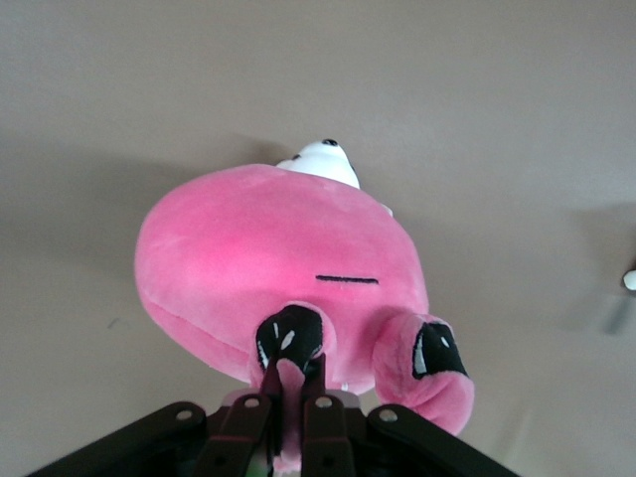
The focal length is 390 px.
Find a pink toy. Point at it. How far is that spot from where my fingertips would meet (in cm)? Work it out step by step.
Where the fingertips would meet: at (296, 388), depth: about 16.4 cm
Pink toy: at (263, 262), depth: about 19.5 cm
Ahead = object depth - fingertip depth = 19.5 - 16.4 = 3.1 cm
Right of the fingertips: about -1.9 cm
Down from the fingertips: about -5.2 cm
Distance = sqrt(ahead^2 + right^2 + down^2) = sqrt(3.1^2 + (-1.9)^2 + (-5.2)^2) = 6.3 cm
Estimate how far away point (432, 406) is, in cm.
15.4
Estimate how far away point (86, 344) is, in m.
0.519
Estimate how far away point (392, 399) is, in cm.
16.7
